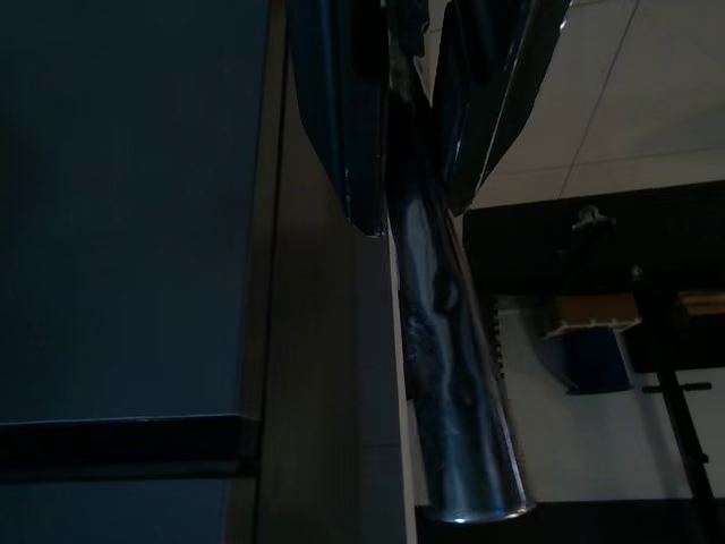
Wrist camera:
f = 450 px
| measured depth of the point at 480,504 | 6.6 cm. |
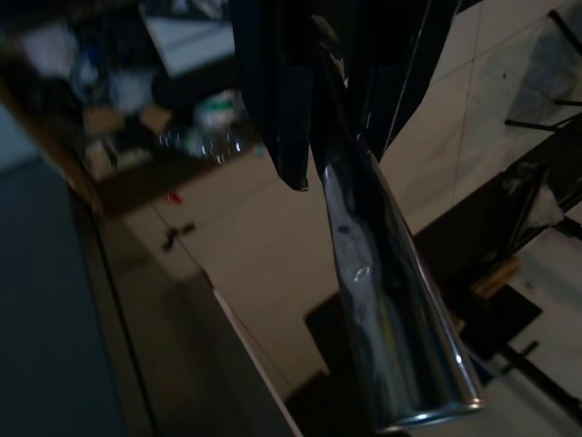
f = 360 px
| measured depth of the point at 118,160 | 60.7 cm. |
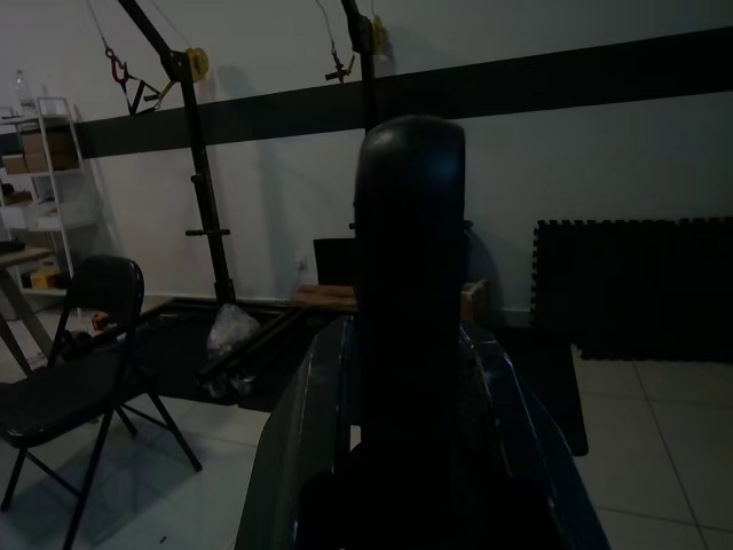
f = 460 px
| measured depth of the point at 16,481 | 122.7 cm. |
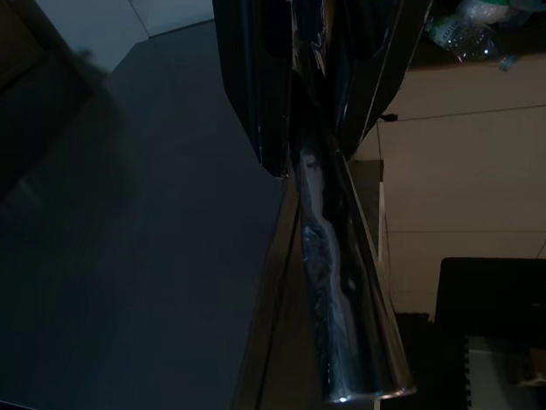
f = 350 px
| measured depth of the long silver metal broom pole at 337,258 | 6.3 cm. |
